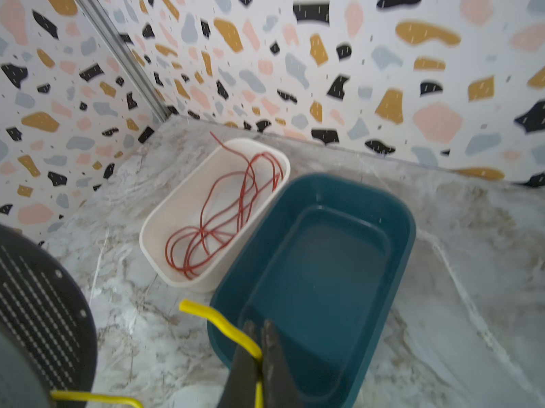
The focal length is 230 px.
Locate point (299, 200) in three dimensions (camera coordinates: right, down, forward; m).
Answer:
(0.040, -0.005, 0.348)

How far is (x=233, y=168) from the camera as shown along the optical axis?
17.27 inches

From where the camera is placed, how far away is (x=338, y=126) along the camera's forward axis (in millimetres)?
425

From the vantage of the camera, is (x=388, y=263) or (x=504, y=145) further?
(x=504, y=145)

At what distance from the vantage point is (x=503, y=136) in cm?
30.7

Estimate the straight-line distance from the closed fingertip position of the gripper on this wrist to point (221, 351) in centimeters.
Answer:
16.8

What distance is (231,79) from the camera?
472mm

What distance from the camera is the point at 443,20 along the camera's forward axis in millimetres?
255

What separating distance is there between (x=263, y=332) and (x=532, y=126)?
0.387 meters

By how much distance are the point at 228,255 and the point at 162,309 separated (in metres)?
0.148

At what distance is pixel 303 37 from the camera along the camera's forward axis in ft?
1.113

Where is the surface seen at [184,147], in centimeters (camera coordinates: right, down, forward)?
(-22.2, -13.3, 56.3)

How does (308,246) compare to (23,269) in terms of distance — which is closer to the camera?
(23,269)

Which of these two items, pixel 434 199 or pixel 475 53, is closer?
pixel 475 53

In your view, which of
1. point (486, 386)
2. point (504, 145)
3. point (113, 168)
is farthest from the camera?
point (113, 168)

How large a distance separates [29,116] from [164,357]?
0.572 metres

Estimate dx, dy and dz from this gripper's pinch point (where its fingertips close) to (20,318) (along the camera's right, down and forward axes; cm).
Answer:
(-14.3, 1.4, 3.3)

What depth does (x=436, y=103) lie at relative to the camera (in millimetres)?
317

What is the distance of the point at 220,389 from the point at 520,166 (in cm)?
46.3

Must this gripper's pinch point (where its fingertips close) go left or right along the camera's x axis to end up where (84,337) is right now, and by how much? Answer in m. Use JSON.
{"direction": "left", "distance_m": 0.117}

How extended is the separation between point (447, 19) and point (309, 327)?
1.157 feet

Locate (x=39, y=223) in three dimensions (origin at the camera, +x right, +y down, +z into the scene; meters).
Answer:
(-0.586, 0.047, 0.542)

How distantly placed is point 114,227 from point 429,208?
571mm

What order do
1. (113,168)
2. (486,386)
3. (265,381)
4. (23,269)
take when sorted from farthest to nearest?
(113,168), (486,386), (23,269), (265,381)

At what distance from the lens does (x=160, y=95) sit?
2.168ft

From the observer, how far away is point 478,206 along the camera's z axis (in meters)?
0.316

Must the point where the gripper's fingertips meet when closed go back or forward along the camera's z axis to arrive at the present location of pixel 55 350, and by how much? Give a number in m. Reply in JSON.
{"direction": "forward", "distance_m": 0.042}
